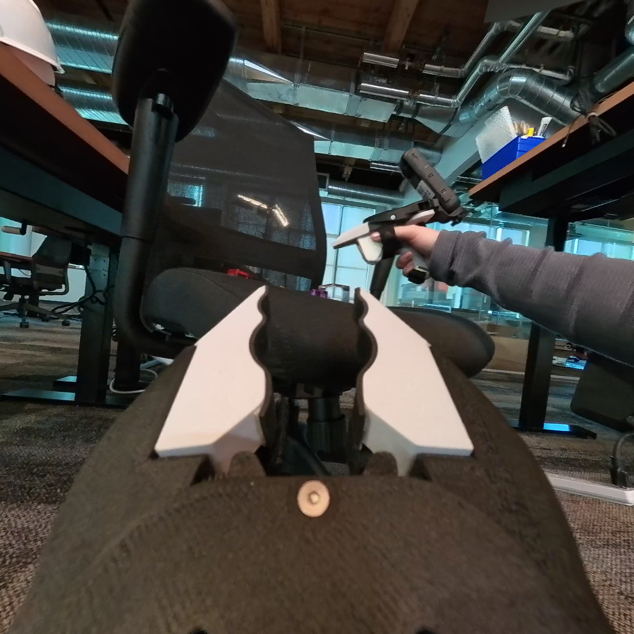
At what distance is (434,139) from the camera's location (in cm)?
379.1

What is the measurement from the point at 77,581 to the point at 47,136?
55.6cm

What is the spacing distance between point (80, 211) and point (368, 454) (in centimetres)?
64.5

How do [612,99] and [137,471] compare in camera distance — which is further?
[612,99]

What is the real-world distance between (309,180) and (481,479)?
871 mm

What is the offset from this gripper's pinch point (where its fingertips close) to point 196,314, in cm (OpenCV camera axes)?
(-9.6, 1.3, 5.8)

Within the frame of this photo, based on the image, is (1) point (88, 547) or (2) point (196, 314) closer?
(1) point (88, 547)

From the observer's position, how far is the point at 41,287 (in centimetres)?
266.5

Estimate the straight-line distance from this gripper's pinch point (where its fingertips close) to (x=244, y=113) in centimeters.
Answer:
75.5

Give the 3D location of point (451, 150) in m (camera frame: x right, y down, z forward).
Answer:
(1.807, -2.243, 3.581)

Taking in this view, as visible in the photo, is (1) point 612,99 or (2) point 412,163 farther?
(1) point 612,99

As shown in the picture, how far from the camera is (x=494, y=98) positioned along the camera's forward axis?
253.9 cm

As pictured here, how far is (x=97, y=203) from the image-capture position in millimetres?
497

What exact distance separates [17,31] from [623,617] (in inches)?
61.20

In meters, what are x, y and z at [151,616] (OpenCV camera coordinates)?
(-0.023, 0.042, 0.038)

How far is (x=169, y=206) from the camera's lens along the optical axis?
516 mm

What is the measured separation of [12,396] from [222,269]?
3.346ft

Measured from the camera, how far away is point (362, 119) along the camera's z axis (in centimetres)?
357.0

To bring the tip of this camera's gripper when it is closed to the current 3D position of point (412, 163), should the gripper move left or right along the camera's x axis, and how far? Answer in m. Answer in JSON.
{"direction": "right", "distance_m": 0.139}

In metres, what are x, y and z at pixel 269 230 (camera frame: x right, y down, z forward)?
(-0.121, -0.220, 0.679)

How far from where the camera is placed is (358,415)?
0.074m

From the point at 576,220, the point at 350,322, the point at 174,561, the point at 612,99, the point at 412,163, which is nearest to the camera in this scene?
the point at 174,561

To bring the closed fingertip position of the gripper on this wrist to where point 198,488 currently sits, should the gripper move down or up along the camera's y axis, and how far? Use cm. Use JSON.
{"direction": "down", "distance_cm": 4.8}

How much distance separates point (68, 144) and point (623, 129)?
128.3 cm

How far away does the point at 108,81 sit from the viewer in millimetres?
3385

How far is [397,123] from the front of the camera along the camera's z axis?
3642 millimetres

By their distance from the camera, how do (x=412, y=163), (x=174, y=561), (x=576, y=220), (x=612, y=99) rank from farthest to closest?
1. (x=576, y=220)
2. (x=612, y=99)
3. (x=412, y=163)
4. (x=174, y=561)
